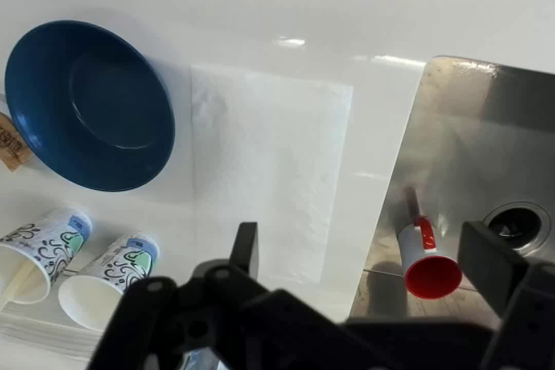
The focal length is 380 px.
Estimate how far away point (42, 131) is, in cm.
41.5
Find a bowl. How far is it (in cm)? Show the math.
Pixel: (88, 100)
Edge pixels: (38, 157), (140, 54)
Size in the image = √((140 − 38)² + (157 − 54)²) = 145 px
Actual size ≈ 15.7 cm
Distance from the camera = focal length × actual size / size in the image = 380 × 15.7 / 145 = 41.1 cm
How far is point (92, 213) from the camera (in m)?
0.520
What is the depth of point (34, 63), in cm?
38.5
